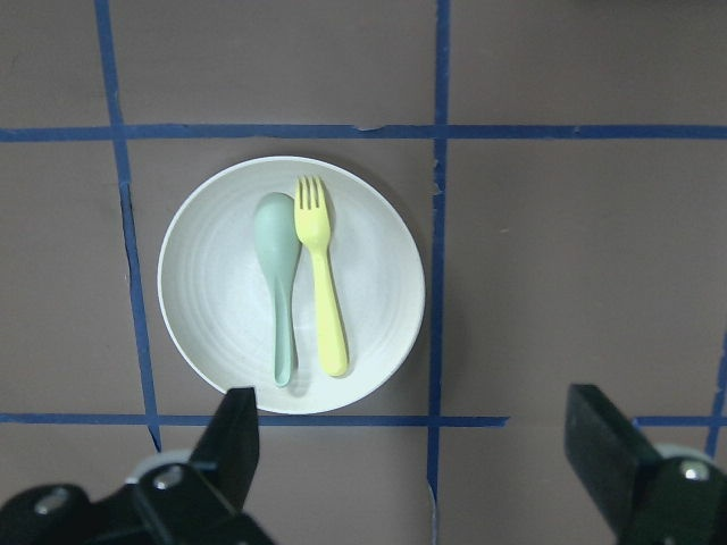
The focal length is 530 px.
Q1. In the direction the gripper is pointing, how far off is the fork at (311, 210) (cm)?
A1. 23.3 cm

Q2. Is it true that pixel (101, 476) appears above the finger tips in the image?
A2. no

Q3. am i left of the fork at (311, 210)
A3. no

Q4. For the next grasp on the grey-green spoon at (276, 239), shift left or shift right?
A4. left

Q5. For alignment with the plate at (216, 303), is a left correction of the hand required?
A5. yes

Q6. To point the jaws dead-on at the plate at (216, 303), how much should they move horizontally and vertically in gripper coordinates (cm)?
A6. 13.9 cm to the left, then 3.9 cm down

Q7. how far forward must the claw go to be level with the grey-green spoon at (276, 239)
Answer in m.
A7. 0.234 m

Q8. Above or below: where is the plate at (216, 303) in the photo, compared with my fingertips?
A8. above

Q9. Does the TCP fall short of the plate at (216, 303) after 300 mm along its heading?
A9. no

